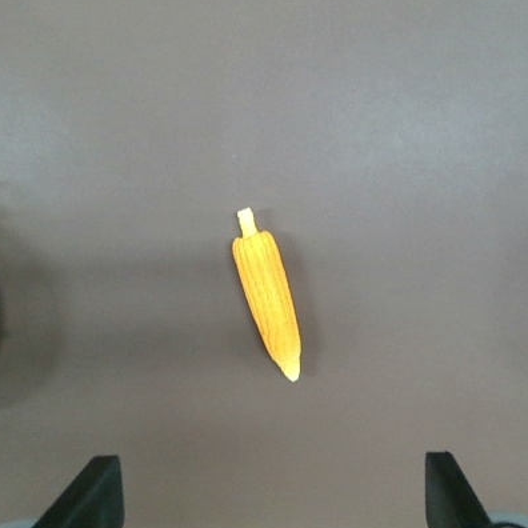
Question: Actual length of the corn, please.
Answer: 208mm

Question: Hey, how wide's the corn?
Answer: 47mm

Question: Find the depth of the corn.
Answer: 580mm

